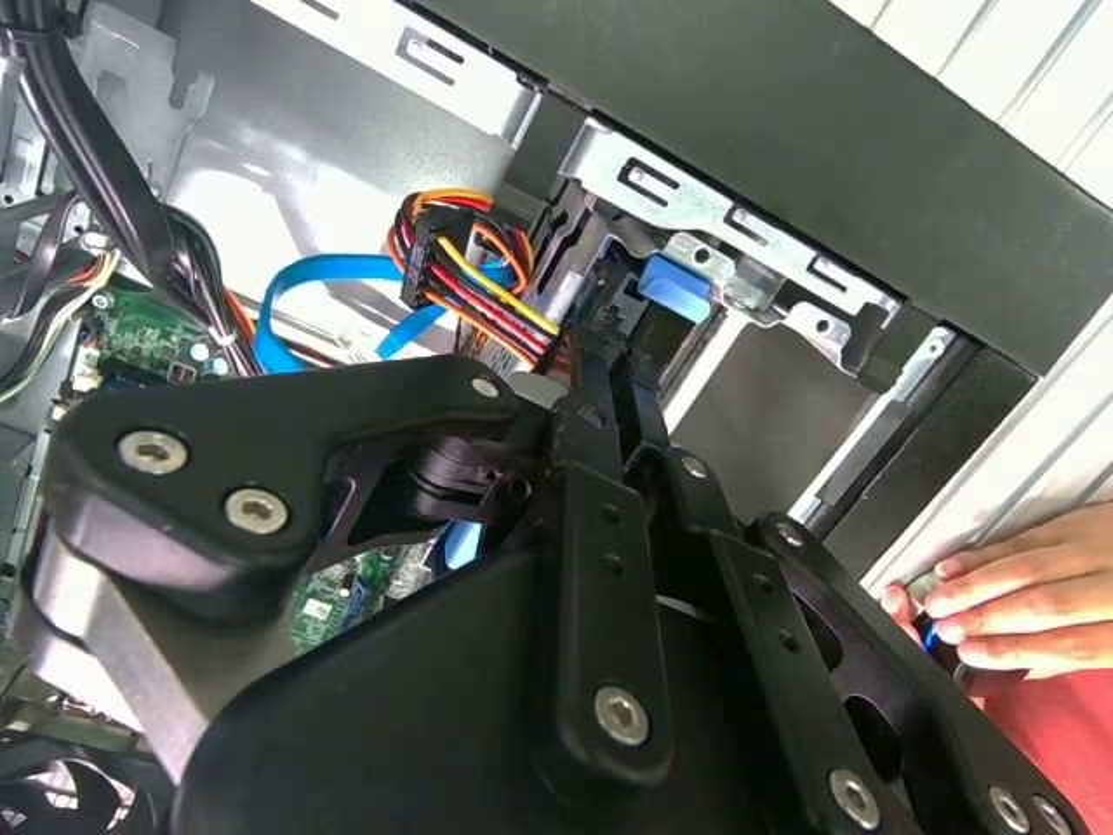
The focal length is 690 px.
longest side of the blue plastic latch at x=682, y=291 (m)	0.017
